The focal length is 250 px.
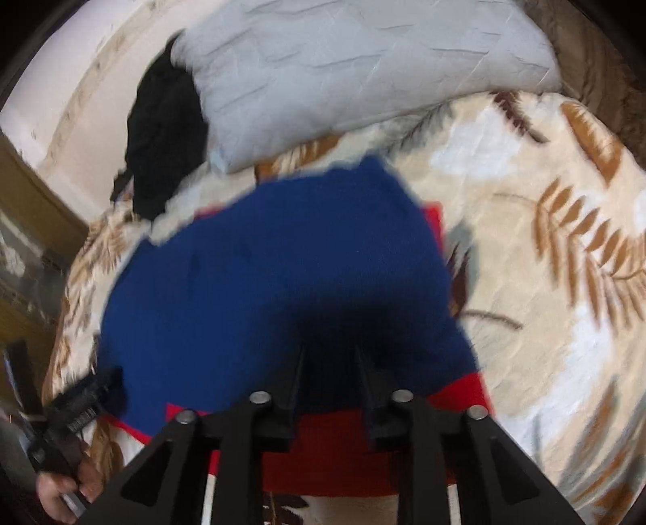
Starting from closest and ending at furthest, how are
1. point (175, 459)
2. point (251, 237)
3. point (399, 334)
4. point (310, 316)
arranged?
1. point (175, 459)
2. point (399, 334)
3. point (310, 316)
4. point (251, 237)

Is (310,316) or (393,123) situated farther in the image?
(393,123)

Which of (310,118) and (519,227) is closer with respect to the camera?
(519,227)

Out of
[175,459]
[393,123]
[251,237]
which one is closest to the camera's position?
[175,459]

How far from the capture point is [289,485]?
9.9cm

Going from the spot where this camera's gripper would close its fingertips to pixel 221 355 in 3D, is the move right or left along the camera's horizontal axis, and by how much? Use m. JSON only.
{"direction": "left", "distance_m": 0.070}

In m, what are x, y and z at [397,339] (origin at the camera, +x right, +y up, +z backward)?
(0.034, -0.026, -0.116)

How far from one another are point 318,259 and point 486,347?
117 mm

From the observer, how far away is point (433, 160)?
198 mm

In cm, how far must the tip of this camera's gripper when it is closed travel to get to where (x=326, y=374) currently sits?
1.3

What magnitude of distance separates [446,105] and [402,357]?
29.0cm

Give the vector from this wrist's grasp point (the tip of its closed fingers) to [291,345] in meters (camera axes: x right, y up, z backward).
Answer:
(-0.021, 0.003, -0.004)

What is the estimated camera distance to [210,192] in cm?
31.9

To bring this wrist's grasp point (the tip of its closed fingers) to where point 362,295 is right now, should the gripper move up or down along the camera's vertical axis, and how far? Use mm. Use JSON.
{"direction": "up", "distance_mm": 31}

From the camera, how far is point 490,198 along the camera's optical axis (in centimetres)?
15.8

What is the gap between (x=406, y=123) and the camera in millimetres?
231

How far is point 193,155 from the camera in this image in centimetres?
40.0

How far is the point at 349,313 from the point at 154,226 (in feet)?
1.41

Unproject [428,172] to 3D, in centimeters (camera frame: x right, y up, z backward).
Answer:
(9.0, 10.1, -19.3)

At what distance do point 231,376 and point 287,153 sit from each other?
262mm

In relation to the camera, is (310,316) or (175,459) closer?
(175,459)

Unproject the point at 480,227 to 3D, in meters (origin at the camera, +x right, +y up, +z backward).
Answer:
(0.111, 0.041, -0.152)

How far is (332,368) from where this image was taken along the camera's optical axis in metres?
0.12

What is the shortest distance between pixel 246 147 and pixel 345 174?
150mm

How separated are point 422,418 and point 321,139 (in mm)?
301

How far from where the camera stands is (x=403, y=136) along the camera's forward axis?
230mm

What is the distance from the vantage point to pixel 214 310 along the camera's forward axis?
0.547 ft
